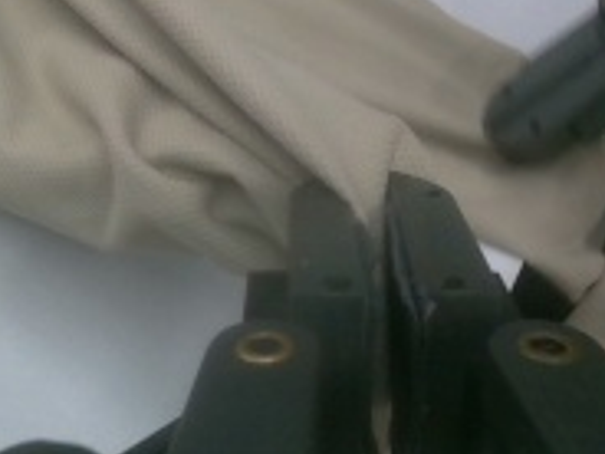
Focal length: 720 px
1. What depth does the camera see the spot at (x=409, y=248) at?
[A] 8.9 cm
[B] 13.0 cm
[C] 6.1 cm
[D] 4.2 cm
A
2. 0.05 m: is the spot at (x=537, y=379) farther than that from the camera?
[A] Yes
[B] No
A
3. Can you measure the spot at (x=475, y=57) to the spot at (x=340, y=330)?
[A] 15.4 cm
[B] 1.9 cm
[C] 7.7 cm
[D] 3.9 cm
A
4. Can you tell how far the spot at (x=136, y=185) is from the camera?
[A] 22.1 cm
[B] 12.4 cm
B
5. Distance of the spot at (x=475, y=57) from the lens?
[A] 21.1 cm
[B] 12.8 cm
A
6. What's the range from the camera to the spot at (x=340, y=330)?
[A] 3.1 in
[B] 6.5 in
A
